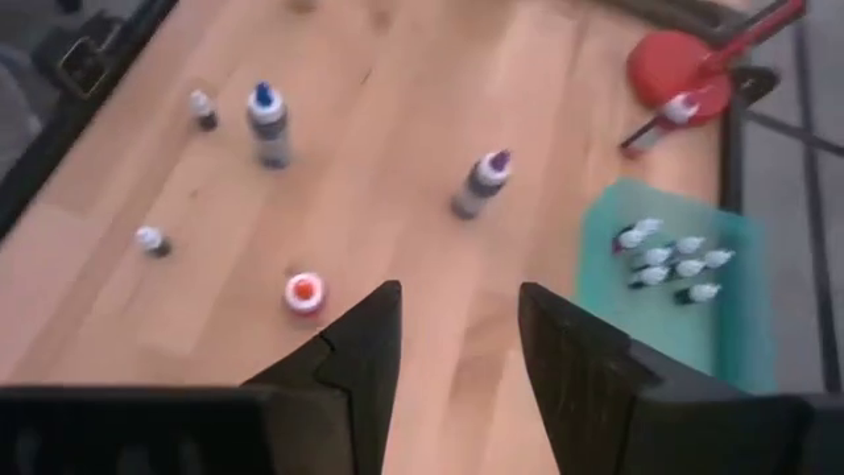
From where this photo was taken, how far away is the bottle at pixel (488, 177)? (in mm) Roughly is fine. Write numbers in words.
Three hundred eighty-nine millimetres.
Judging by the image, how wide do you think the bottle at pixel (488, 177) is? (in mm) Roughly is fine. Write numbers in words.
Thirty-three millimetres.
